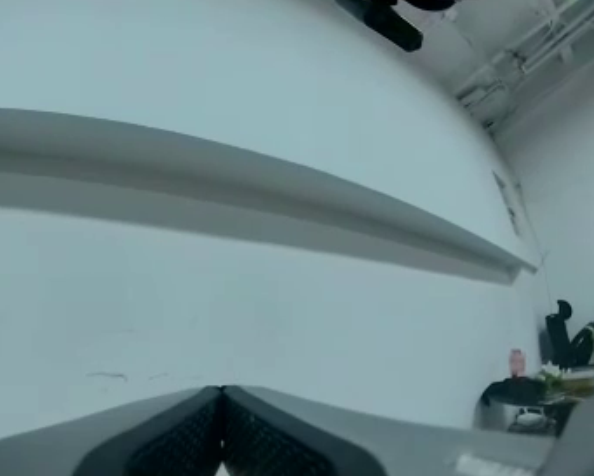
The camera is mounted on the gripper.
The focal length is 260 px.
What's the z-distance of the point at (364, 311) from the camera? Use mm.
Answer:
Maybe 842 millimetres.
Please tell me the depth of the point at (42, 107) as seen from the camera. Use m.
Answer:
It's about 0.323 metres away.
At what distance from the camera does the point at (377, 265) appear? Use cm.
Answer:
Looks like 94.8 centimetres.
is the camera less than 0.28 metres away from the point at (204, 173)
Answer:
no
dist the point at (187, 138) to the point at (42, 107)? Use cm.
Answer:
I get 30.9 centimetres.
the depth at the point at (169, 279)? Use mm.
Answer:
About 525 millimetres.
